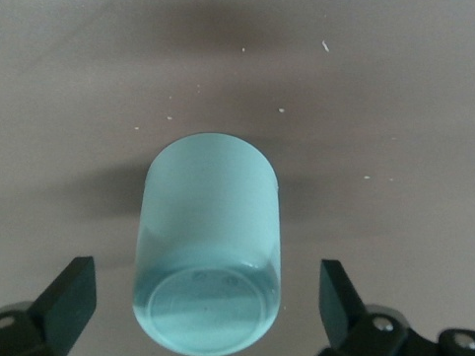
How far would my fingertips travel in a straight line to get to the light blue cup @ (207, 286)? Around 0.030 m, I'd say.
